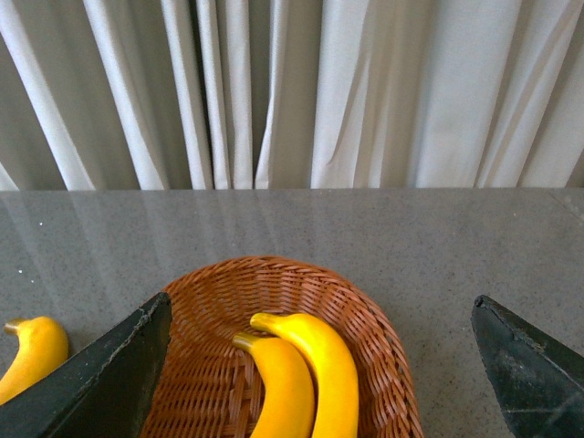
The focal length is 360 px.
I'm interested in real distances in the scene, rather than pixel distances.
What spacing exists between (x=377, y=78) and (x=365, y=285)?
30.2 centimetres

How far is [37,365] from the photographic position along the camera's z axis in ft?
1.03

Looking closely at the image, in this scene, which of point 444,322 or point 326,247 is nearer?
point 444,322

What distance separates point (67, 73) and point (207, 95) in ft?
0.73

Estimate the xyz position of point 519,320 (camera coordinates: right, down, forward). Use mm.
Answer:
(55, 24, 87)

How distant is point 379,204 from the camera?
1.973 ft

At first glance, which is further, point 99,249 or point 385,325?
point 99,249

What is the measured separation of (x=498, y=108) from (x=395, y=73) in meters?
0.17

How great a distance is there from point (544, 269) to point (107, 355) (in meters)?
0.53

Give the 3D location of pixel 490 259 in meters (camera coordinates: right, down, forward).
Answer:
(0.262, 0.049, 0.478)

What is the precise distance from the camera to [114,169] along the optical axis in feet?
2.19

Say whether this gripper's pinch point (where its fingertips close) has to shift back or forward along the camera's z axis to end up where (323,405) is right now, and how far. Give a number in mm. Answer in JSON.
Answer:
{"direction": "forward", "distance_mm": 158}

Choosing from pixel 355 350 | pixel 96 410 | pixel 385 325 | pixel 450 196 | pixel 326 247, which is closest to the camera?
pixel 96 410

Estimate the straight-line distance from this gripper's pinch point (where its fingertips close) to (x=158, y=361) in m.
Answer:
0.04

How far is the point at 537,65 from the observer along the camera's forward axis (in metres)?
0.50

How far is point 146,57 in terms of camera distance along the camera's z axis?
21.96 inches

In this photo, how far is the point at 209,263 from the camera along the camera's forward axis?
0.48 m

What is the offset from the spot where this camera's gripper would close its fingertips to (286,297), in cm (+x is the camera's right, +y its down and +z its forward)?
(-1.4, 5.6, 28.0)

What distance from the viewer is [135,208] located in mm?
600

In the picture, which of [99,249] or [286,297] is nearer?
[286,297]

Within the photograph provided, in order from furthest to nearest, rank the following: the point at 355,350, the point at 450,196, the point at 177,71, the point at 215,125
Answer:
the point at 450,196 → the point at 215,125 → the point at 177,71 → the point at 355,350

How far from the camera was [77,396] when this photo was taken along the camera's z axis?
6.2 centimetres

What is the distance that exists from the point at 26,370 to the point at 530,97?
698 millimetres

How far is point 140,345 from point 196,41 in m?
0.56

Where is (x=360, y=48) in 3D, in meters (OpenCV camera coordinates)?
(0.093, -0.236, 0.490)

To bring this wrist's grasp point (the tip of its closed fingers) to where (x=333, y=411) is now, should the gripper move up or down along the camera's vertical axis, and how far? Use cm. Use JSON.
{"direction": "down", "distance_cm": 10.9}

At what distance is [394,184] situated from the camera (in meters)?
0.67
